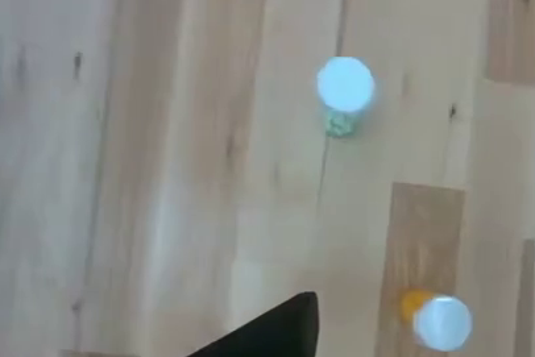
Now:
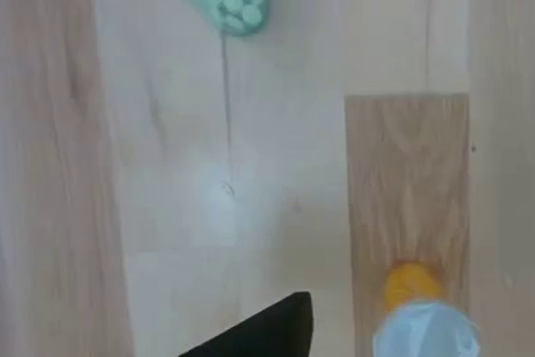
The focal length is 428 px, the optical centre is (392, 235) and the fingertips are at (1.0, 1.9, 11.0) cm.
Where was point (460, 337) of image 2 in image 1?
[466, 318]
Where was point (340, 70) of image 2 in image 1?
[392, 167]
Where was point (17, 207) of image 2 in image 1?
[172, 218]
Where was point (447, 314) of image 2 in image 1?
[461, 305]
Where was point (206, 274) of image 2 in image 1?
[285, 283]
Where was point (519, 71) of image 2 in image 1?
[495, 182]
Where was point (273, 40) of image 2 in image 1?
[356, 143]
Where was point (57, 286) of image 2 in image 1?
[184, 275]
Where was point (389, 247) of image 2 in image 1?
[407, 277]
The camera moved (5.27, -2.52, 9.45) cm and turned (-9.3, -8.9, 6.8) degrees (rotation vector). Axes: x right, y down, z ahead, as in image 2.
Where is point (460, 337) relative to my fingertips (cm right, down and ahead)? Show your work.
Match in image 1: (466, 318)
Lens distortion: small
Without the rotation = (466, 318) rotated by (9.3, 8.9, -6.8) degrees = (541, 236)
Parallax in y = 236 − 337 = -101 px
Pixels from centre = 236 − 235 = 1 px
Depth = (focal length × move down − pixels from centre × move ahead) / parallax = (428 × (-2.52) − 1 × 9.45) / (-101) = (-1078.56 − 9.45) / (-101) = -1088.01 / (-101) = 10.8 cm
Right of the camera = (x − centre x) × depth / focal length = (460 − 392) × 10.8 / 428 = 1.7 cm
Down from the camera = (y − centre y) × depth / focal length = (337 − 235) × 10.8 / 428 = 2.6 cm
Offset = (right, down, depth) − fingertips = (1.7, 2.6, 10.8) − (1.0, 1.9, 11.0) = (0.7, 0.7, -0.2) cm
Between the fingers? yes
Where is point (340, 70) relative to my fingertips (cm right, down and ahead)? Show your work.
Match in image 1: (392, 167)
Lens distortion: small
Without the rotation = (392, 167) rotated by (9.3, 8.9, -6.8) degrees = (448, 89)
Parallax in x = 448 − 340 = 108 px
Pixels from centre = 448 − 392 = 56 px
Depth = (focal length × move right − pixels from centre × move ahead) / parallax = (428 × 5.27 − 56 × 9.45) / 108 = (2255.56 − 529.2) / 108 = 1726.36 / 108 = 16.0 cm
Right of the camera = (x − centre x) × depth / focal length = (340 − 392) × 16.0 / 428 = -1.9 cm
Down from the camera = (y − centre y) × depth / focal length = (70 − 235) × 16.0 / 428 = -6.2 cm
Offset = (right, down, depth) − fingertips = (-1.9, -6.2, 16.0) − (1.0, 1.9, 11.0) = (-2.9, -8.1, 5.0) cm
Between the fingers? no
